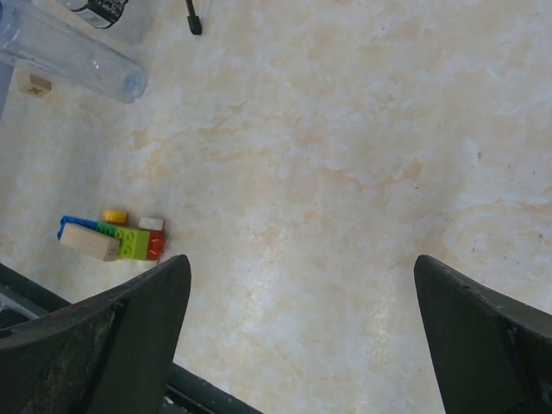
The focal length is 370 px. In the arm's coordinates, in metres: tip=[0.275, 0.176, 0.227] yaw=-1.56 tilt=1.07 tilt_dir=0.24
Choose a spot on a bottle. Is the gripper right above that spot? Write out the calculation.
Bottle: at (21, 34)
Where the gripper would land: (396, 265)
Offset right in the picture ≈ -0.325 m
Offset up in the picture ≈ 0.220 m
Picture right, in the arm's axes = (cos(yaw), sin(yaw)) = (cos(-1.56), sin(-1.56)) = (0.011, -1.000)
Picture up, in the arm's axes = (-sin(yaw), cos(yaw)) = (1.000, 0.011)
Move = offset right × picture right + offset up × picture up = -0.325 × (0.011, -1.000) + 0.220 × (1.000, 0.011) = (0.216, 0.327) m
Goal = tip + move = (0.275, 0.176) + (0.216, 0.327) = (0.491, 0.503) m
Distance to move = √(0.216² + 0.327²) = 0.392 m
Lined up (within 0.02 m)? 0.392 ≥ 0.02, so no
